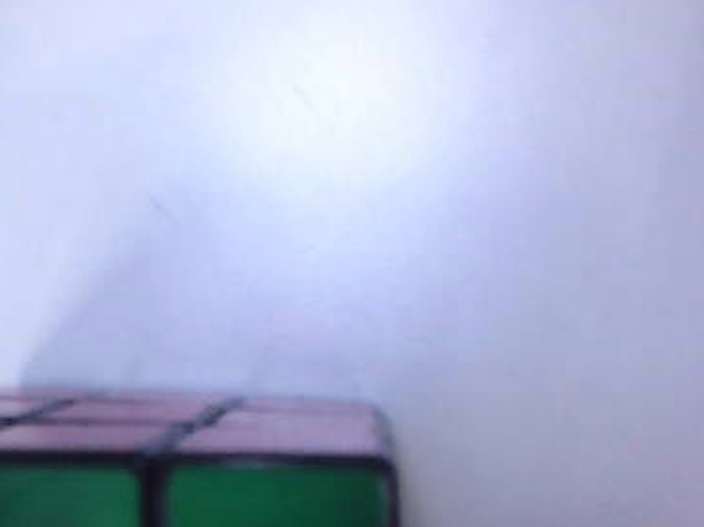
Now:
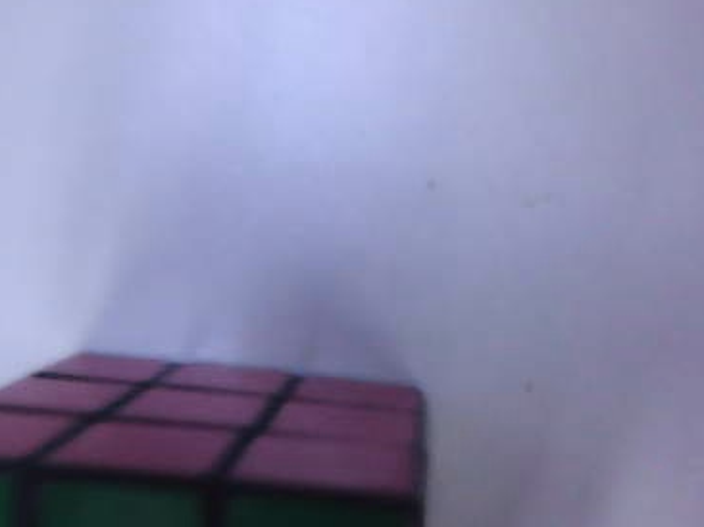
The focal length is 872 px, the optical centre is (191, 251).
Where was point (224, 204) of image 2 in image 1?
[537, 346]
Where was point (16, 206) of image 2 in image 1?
[268, 340]
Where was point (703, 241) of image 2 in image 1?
out of view
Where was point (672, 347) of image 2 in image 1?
out of view
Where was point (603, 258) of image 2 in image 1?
out of view
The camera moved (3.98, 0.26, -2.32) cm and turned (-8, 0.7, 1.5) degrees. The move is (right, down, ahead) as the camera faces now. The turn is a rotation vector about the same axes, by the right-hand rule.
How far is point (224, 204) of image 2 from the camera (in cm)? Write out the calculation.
Same point in image 1: (537, 346)
Lens distortion: small
With the camera's turn undone = (537, 346) rotated by (8, -0.7, -1.5) degrees = (524, 215)
Parallax in x = 524 - 224 = 300 px
Pixels from centre = 524 - 191 = 333 px
Depth = (focal length × move right - pixels from centre × move ahead) / parallax = (872 × 3.98 - 333 × (-2.32)) / 300 = (3470.56 - (-772.56)) / 300 = 4243.12 / 300 = 14.1 cm
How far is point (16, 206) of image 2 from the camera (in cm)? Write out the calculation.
Same point in image 1: (268, 340)
Lens distortion: small
With the camera's turn undone = (268, 340) rotated by (8, -0.7, -1.5) degrees = (258, 216)
Parallax in x = 258 - 16 = 242 px
Pixels from centre = 258 - 191 = 67 px
Depth = (focal length × move right - pixels from centre × move ahead) / parallax = (872 × 3.98 - 67 × (-2.32)) / 242 = (3470.56 - (-155.44)) / 242 = 3626 / 242 = 15.0 cm
